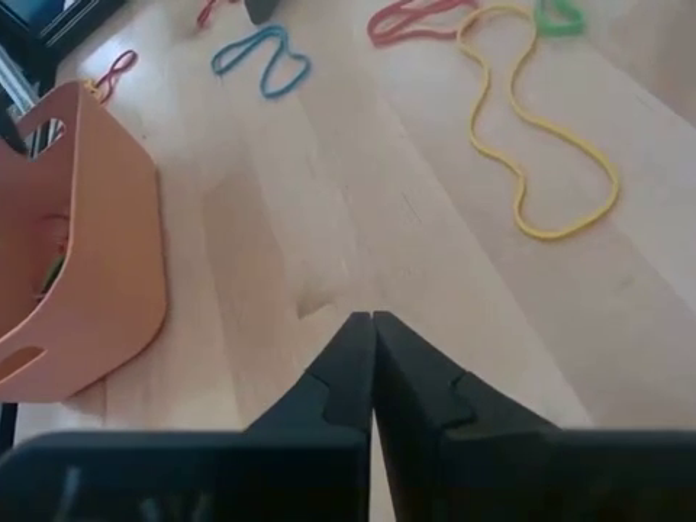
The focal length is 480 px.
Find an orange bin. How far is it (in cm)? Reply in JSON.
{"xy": [48, 340], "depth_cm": 23.5}
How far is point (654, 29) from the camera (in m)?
0.210
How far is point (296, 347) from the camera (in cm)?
23.2
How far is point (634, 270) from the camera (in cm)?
17.2
